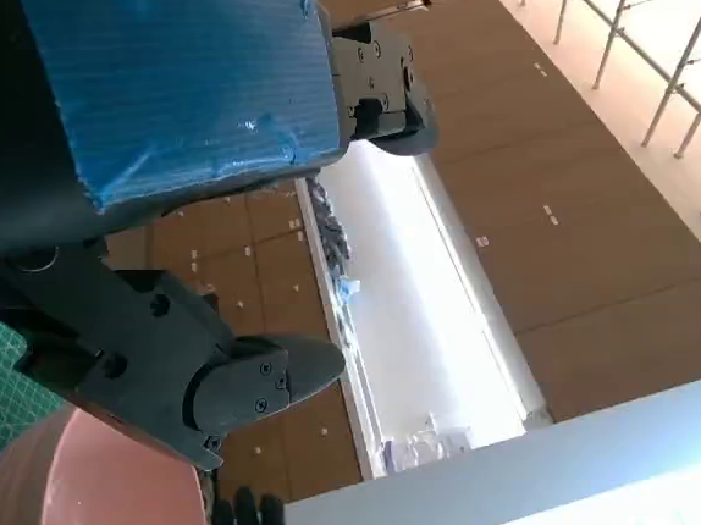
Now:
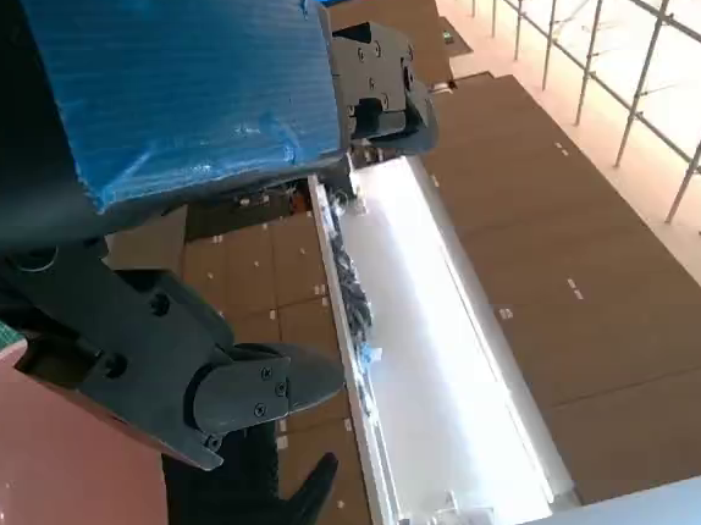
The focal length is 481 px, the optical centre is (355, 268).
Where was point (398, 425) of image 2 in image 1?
[378, 355]
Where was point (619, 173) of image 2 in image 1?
[598, 96]
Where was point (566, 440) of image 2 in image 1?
[539, 362]
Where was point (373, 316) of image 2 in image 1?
[350, 249]
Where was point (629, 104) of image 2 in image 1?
[611, 19]
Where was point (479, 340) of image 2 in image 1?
[456, 269]
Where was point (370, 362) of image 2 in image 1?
[349, 294]
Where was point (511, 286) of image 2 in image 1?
[487, 214]
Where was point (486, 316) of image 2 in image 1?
[463, 246]
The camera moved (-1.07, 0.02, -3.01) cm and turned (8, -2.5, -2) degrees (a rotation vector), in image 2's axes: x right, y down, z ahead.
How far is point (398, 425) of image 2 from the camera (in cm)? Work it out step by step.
In image 1: (378, 355)
Lens distortion: small
Without the rotation = (378, 355) rotated by (-8, 2.5, 2) degrees = (396, 428)
Parallax in y = 428 - 425 = 3 px, too small to triangulate
Estimated depth ~ 212.2 cm
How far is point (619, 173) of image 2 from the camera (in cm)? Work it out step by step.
In image 1: (598, 96)
Lens distortion: small
Without the rotation = (598, 96) rotated by (-8, 2.5, 2) degrees = (620, 174)
Parallax in x = 620 - 619 = 1 px, too small to triangulate
Estimated depth ~ 325.6 cm
